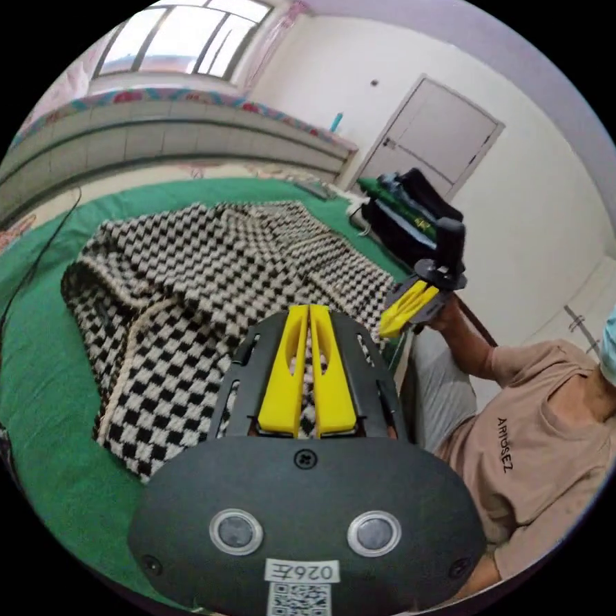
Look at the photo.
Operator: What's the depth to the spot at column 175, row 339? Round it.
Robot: about 23 cm
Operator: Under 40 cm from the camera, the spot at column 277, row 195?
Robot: no
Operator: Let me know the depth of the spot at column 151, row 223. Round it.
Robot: about 28 cm
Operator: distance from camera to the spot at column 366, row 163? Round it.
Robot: about 203 cm
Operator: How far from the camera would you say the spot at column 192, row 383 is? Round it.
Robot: about 21 cm
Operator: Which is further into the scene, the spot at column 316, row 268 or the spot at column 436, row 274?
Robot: the spot at column 316, row 268
